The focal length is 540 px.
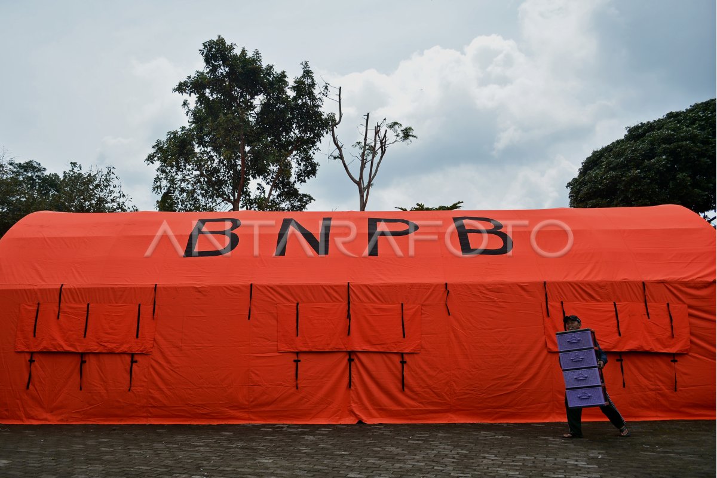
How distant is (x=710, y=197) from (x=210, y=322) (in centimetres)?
2676

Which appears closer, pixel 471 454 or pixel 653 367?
pixel 471 454

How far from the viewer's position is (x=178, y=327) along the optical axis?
1070cm

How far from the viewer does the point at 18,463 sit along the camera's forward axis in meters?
7.37

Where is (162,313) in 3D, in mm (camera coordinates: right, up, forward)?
(-3916, -1489, 10773)

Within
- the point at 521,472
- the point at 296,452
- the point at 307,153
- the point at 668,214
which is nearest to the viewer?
the point at 521,472

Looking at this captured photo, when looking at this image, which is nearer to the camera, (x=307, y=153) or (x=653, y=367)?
(x=653, y=367)

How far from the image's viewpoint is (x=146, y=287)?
35.8 feet

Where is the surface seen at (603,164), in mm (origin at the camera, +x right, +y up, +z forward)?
(13956, 4243, 30703)

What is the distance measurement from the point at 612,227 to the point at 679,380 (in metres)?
3.47

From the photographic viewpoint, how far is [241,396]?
10.4 metres

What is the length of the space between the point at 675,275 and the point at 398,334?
5.74 m

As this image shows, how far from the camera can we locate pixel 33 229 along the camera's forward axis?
40.4ft

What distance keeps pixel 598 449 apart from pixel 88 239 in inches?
426

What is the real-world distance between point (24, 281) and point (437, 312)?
27.8 ft

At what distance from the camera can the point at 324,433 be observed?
9344 mm

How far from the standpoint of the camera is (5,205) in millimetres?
24859

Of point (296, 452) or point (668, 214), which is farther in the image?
point (668, 214)

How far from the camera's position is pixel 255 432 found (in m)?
9.46

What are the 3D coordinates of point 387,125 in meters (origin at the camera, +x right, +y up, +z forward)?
(1.71, 6.68, 31.75)

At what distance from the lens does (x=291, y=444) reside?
840 centimetres

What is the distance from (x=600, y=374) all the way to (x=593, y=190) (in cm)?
2419

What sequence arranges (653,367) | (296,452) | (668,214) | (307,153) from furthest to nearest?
(307,153), (668,214), (653,367), (296,452)
